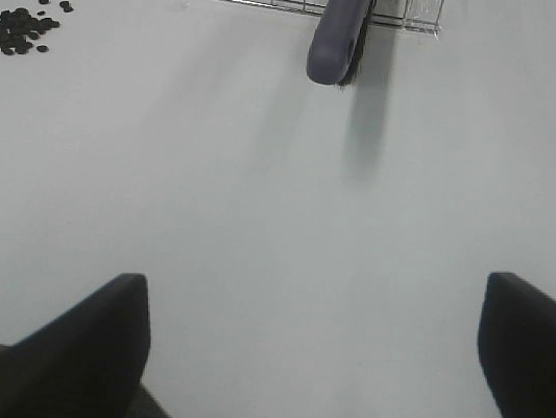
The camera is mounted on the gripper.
(1) For alignment with the brush handle at (337, 35), how should the TCP move sideways and vertically in the tool frame?
A: right by 20 millimetres; up by 35 millimetres
B: right by 20 millimetres; down by 35 millimetres
Solution: A
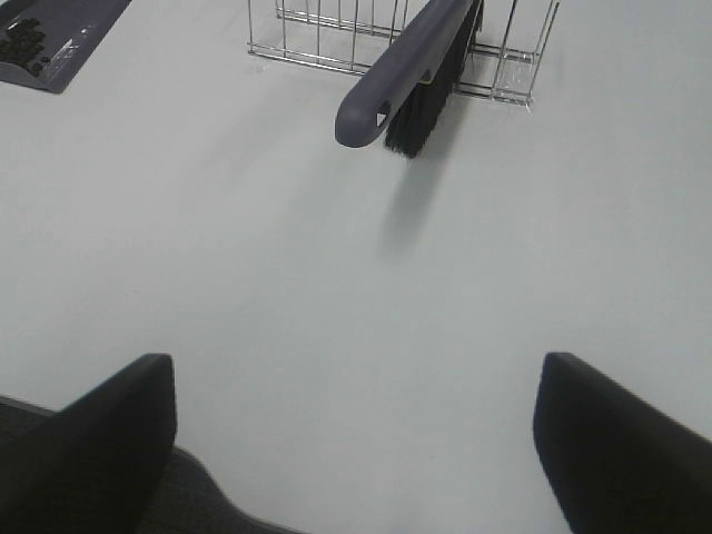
(2) For alignment with the brush handle at (412, 60), how should the TCP move sideways and vertically in the tool frame?
A: right by 44 millimetres; down by 56 millimetres
B: right by 44 millimetres; up by 56 millimetres
C: left by 44 millimetres; down by 56 millimetres
D: left by 44 millimetres; up by 56 millimetres
Solution: B
